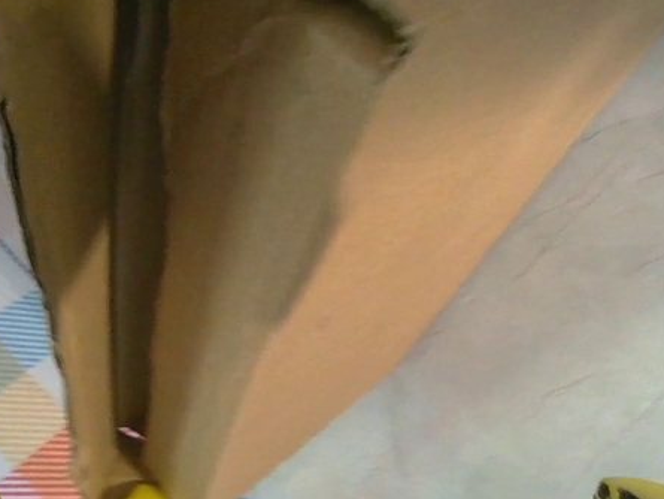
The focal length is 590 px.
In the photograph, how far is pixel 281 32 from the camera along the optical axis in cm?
9.6

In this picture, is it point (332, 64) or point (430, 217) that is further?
point (430, 217)

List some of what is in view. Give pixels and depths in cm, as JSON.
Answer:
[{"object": "box", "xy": [263, 153], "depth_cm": 11.4}]

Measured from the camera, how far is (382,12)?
9.0 centimetres

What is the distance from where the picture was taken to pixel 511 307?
30.4 centimetres

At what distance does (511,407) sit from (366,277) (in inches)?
8.72

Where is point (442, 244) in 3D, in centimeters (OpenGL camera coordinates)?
(3.6, 0.1, -19.7)

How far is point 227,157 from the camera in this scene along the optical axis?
0.122 m

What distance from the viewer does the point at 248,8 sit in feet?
0.325

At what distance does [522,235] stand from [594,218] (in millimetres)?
33

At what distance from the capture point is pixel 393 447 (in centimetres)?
43.9

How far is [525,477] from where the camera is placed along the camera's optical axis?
14.47 inches

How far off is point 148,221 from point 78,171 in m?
0.034

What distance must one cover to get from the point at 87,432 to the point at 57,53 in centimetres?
14.9

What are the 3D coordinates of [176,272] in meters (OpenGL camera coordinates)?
(-0.044, -0.007, -0.165)

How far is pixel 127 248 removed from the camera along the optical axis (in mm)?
163

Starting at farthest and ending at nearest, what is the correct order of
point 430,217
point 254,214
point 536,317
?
point 536,317
point 430,217
point 254,214
